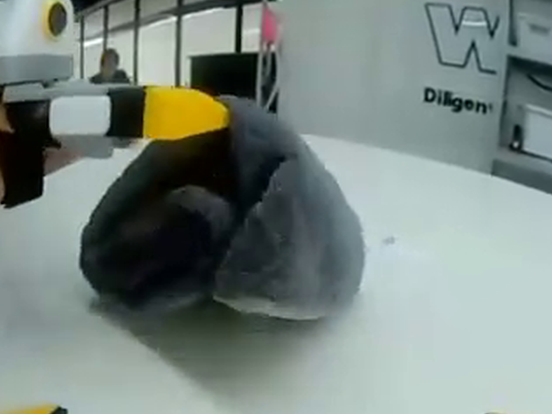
closest between the spot at pixel (496, 219) and the tabletop located at (416, 390) = tabletop located at (416, 390)
far object the spot at pixel (241, 170) vs the spot at pixel (470, 138) = spot at pixel (470, 138)
depth to the spot at pixel (446, 130) (inches) = 92
depth reading for the spot at pixel (290, 20) (inches) = 105
the spot at pixel (268, 140) depth (from camera) (inches) = 8
the spot at pixel (434, 222) depth value (inches) = 18
real distance the tabletop located at (416, 390) to the spot at pixel (268, 140) (inches) = 7
